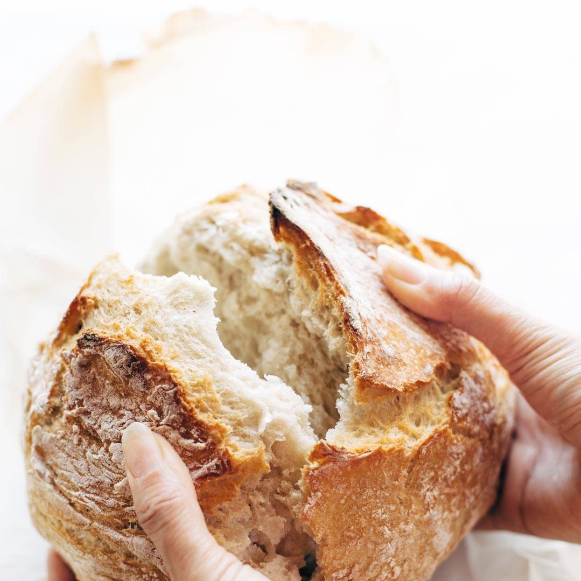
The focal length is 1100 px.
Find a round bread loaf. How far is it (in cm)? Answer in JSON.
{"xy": [269, 404], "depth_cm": 48.1}
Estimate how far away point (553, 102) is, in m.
0.685
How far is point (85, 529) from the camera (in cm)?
50.0
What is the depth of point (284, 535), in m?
0.497
